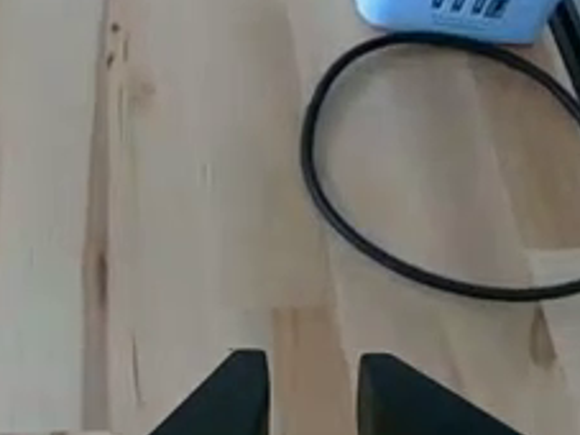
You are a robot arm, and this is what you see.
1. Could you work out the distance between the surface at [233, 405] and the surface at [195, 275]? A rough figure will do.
~244 millimeters
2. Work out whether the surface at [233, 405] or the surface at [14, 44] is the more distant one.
the surface at [14, 44]
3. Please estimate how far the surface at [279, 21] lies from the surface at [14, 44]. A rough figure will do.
~129 millimeters
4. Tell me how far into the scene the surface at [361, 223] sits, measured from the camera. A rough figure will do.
~357 millimeters
